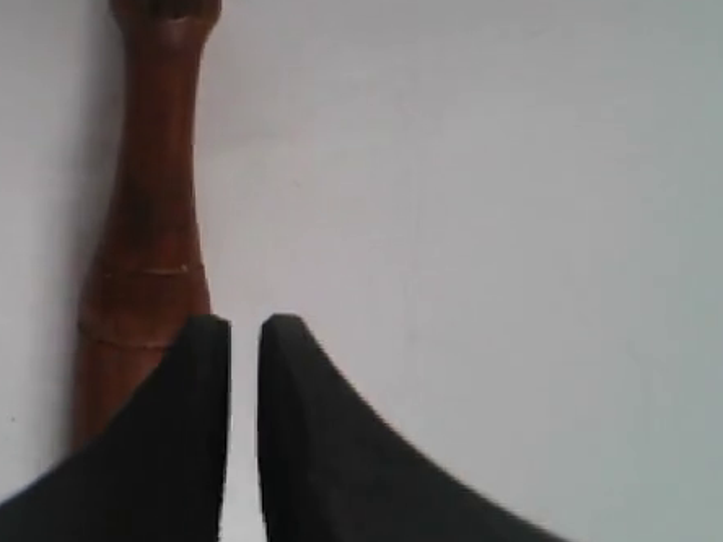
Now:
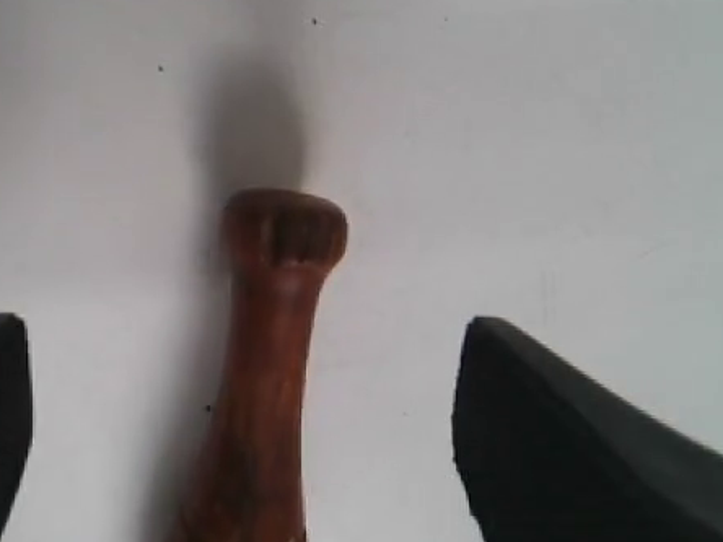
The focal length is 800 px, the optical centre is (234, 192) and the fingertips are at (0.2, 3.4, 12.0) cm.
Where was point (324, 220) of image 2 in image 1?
out of view
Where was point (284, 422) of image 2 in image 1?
[175, 161]
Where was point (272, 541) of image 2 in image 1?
[168, 263]
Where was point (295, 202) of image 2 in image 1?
out of view
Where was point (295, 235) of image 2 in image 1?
out of view
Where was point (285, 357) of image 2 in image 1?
[173, 102]
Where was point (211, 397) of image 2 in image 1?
[112, 161]
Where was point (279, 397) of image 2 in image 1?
[169, 138]
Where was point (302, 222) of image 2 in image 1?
out of view
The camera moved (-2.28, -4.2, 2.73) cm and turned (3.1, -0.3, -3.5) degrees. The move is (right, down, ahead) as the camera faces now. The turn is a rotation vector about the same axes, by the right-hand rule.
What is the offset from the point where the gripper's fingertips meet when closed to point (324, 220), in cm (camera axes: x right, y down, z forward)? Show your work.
In image 1: out of view, so can't triangulate
Depth ≈ 15.4 cm
Right of the camera = (x - centre x) · depth / focal length = (324 - 234) · 15.4 / 800 = 1.7 cm
Down from the camera = (y - centre y) · depth / focal length = (220 - 192) · 15.4 / 800 = 0.5 cm
From the fingertips = (right, down, depth) - fingertips = (1.7, 0.5, 15.4) - (0.2, 3.4, 12.0) = (1.5, -2.9, 3.4) cm
Is that point where the fingertips would close? no
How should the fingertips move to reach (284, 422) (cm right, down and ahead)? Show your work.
In image 1: (175, 161)
Lens distortion: small
Without the rotation = (175, 161) rotated by (-3.1, 0.3, 3.5) degrees = (180, 201)
Parallax in y = 201 - 422 = -221 px
Pixels from centre = 201 - 192 = 9 px
Depth = (focal length · move down - pixels from centre · move ahead) / parallax = (800 · (-4.2) - 9 · 2.73) / (-221) = (-3360 - 24.57) / (-221) = -3384.57 / (-221) = 15.3 cm
Right of the camera = (x - centre x) · depth / focal length = (284 - 234) · 15.3 / 800 = 1.0 cm
Down from the camera = (y - centre y) · depth / focal length = (422 - 192) · 15.3 / 800 = 4.4 cm
From the fingertips = (right, down, depth) - fingertips = (1.0, 4.4, 15.3) - (0.2, 3.4, 12.0) = (0.8, 1.0, 3.3) cm
Is that point where the fingertips would close? no
